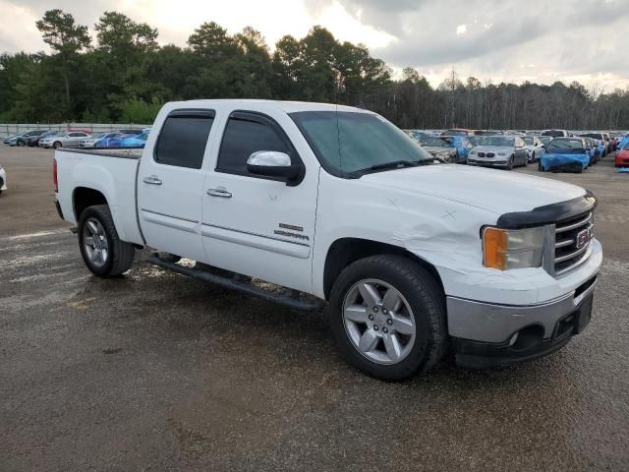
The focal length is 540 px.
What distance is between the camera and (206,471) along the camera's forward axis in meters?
2.70

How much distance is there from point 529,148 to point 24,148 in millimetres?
39384

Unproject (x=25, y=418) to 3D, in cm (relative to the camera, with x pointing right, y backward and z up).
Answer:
(-171, -317, -108)

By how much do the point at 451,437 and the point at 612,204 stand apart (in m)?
12.0

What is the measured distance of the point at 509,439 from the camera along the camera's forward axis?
2.99m

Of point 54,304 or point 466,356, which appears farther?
point 54,304

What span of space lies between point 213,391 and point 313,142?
1905 mm

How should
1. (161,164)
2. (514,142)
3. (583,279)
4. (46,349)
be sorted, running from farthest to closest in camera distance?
(514,142) → (161,164) → (46,349) → (583,279)

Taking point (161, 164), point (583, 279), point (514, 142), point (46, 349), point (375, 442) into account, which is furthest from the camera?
point (514, 142)

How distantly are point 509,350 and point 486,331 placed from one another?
0.69 feet

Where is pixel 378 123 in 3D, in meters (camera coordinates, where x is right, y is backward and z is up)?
(0.58, -4.82, 1.01)

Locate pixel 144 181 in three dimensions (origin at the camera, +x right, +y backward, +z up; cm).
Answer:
(-161, -509, 52)

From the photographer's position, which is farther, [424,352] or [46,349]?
[46,349]

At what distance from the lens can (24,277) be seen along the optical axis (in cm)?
611

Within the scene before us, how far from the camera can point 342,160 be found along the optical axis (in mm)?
3967

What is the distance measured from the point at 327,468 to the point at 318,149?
2.20 m

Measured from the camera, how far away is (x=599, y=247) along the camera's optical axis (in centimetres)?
416

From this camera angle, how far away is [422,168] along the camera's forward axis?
4.20m

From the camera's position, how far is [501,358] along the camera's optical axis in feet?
10.6

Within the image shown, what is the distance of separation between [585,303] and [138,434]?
9.72 feet

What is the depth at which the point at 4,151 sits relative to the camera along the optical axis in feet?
129

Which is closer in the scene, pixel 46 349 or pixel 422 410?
pixel 422 410

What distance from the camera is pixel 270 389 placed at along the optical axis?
139 inches
